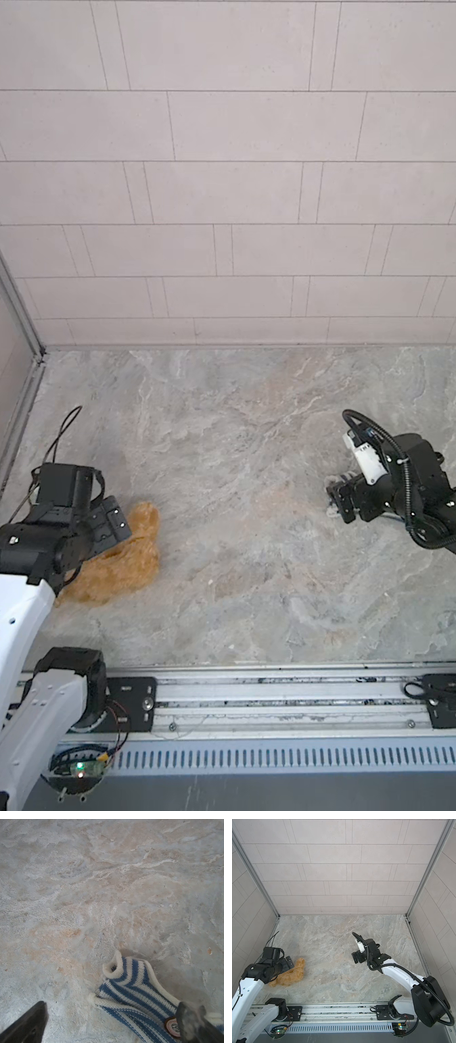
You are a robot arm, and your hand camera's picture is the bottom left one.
<question>What depth does the camera see the striped shirt located at (131,990) at?
A: 44.5 cm
B: 69.1 cm
C: 28.6 cm
D: 18.4 cm</question>
<answer>D</answer>
<question>Left or right: where is the striped shirt located at (131,990) relative to the jaws?
A: right
B: left</question>
<answer>A</answer>
